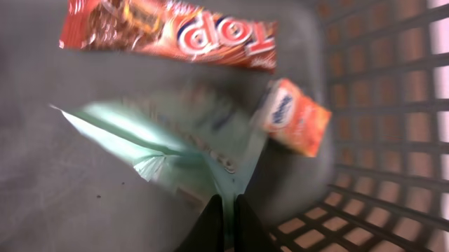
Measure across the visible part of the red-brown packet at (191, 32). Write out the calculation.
Actual span: about 16.4 cm
Edges: (66, 18), (274, 42)
Span in the image = sqrt((274 - 66)^2 + (42 - 18)^2) = 209 px
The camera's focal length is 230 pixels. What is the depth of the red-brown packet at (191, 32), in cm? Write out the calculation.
Depth = focal length * actual span / span in the image = 230 * 16.4 / 209 = 18.0 cm
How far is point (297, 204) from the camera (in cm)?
24.4
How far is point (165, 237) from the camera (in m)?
0.18
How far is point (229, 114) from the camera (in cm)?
21.2
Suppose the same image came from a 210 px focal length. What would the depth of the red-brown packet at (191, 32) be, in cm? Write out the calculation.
Depth = focal length * actual span / span in the image = 210 * 16.4 / 209 = 16.5 cm
